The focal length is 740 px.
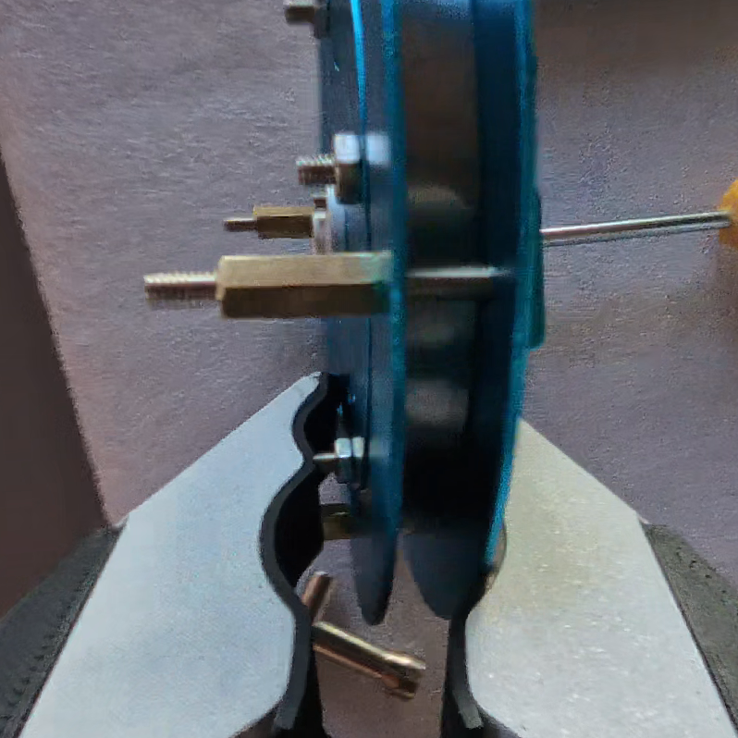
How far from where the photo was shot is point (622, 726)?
0.066 metres

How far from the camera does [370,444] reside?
0.095 meters

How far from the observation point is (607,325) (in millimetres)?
188

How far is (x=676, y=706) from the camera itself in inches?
2.67

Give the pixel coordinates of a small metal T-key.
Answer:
[357,643]

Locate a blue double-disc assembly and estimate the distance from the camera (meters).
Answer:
[452,138], 0.081 meters

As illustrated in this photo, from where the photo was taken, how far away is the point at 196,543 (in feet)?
0.301

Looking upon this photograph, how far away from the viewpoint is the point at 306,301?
0.259ft

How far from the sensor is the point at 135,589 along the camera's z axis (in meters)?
0.084

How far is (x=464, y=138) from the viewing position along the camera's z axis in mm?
81
